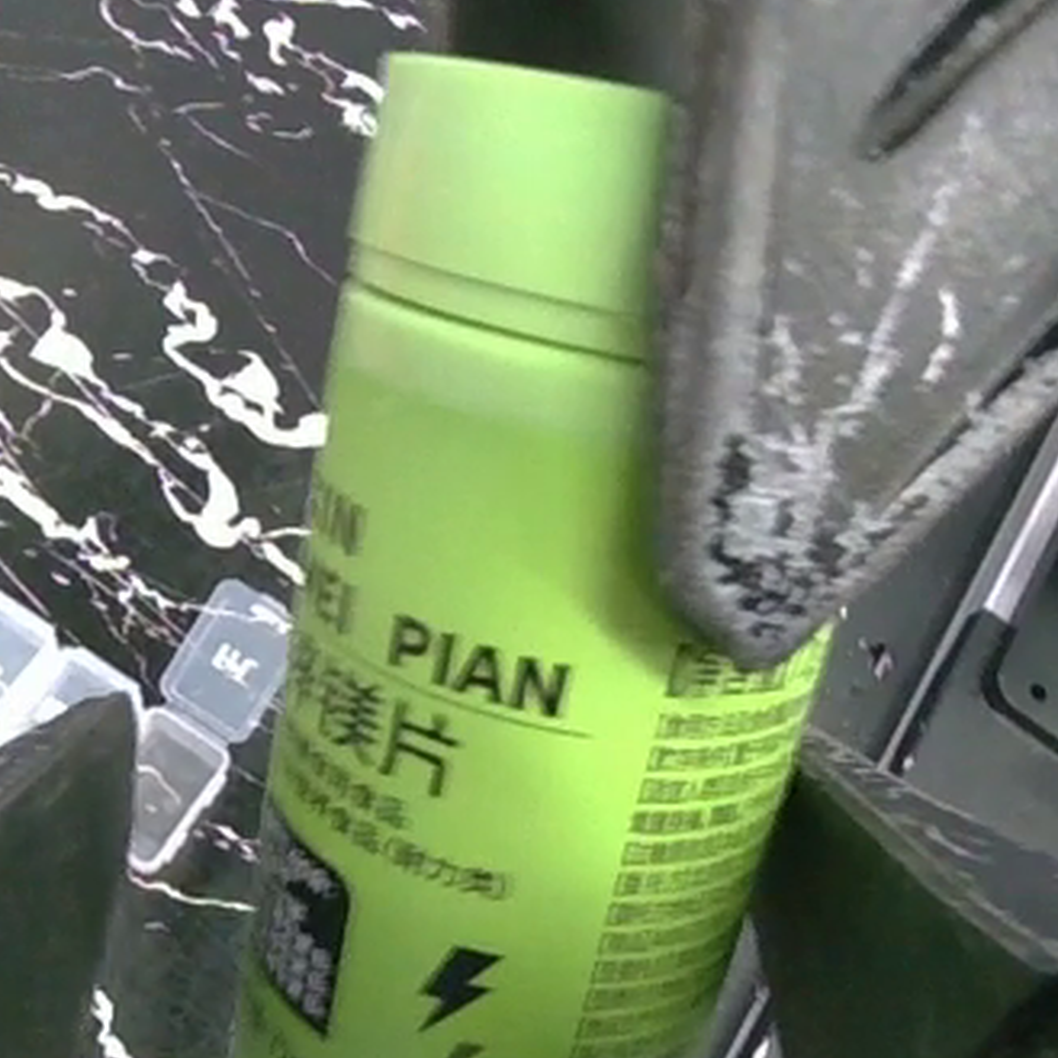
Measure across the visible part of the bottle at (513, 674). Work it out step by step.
Actual size ≈ 4.5 cm
Edges: (295, 642), (801, 717)
Size in pixels = √((801 - 295)² + (717 - 642)²) = 512 px
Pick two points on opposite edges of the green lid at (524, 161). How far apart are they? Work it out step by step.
Actual size ≈ 1.8 cm
Edges: (492, 326), (543, 71)
Size in pixels = √((543 - 492)² + (326 - 71)²) = 260 px
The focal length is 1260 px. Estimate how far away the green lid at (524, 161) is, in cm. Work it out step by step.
Distance from the camera = focal length · actual size / size in pixels = 1260 · 1.8 / 260 = 8.7 cm
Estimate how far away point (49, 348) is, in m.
0.399
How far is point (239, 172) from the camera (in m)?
0.439
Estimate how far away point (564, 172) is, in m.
0.085
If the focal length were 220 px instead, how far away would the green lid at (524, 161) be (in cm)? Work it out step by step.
Distance from the camera = focal length · actual size / size in pixels = 220 · 1.8 / 260 = 1.5 cm
